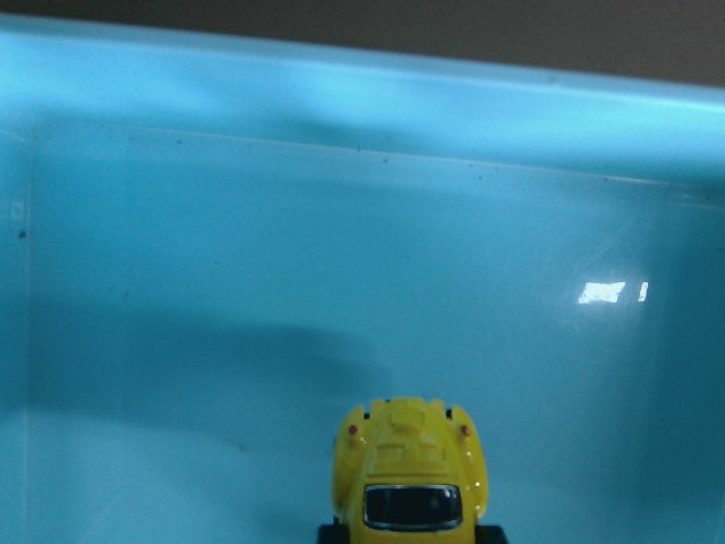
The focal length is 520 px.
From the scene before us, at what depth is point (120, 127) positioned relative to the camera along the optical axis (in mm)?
195

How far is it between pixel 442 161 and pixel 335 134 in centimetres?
4.2

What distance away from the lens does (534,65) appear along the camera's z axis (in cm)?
19.5

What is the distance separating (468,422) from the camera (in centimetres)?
15.5

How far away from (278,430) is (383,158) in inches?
4.54

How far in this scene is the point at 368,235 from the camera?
20.2cm

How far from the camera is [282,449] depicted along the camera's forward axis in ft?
0.695

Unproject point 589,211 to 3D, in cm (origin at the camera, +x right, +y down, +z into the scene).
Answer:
(8.7, -2.3, 20.1)

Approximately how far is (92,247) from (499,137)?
15.5 cm

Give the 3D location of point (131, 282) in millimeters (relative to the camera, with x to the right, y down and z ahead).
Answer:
(-90, 5, 202)

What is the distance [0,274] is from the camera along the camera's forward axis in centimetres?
19.9

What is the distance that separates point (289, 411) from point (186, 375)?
0.142ft

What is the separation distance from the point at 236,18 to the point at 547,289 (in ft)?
0.509

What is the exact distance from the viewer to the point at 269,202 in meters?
0.199

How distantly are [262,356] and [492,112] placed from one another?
125 mm

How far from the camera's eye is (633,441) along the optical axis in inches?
8.39

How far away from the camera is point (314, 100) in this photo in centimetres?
15.0

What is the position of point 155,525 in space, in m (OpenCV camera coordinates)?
(-0.085, 0.105, 0.214)
